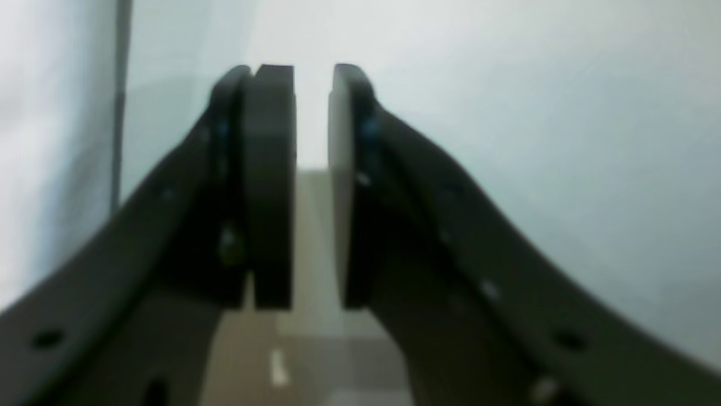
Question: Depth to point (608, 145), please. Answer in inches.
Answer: About 5 inches.

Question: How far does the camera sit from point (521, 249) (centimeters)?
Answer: That's 7 centimeters.

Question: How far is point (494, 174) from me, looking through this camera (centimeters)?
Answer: About 13 centimeters from the camera.

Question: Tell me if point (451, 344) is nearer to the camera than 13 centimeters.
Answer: yep

